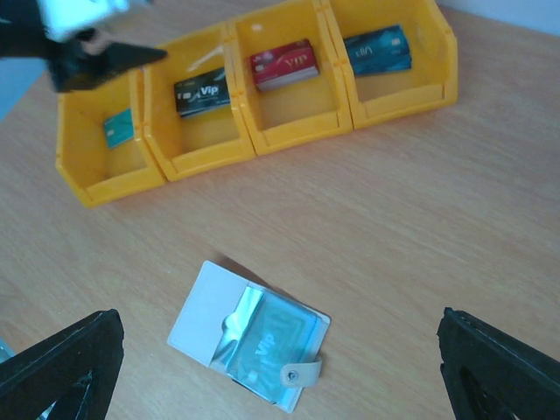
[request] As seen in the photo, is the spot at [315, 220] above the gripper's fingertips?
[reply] Yes.
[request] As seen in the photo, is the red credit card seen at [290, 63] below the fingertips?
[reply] No.
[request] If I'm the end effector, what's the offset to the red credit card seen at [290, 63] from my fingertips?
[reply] 1.4 centimetres right, 4.5 centimetres up and 43.7 centimetres forward, gripper frame.
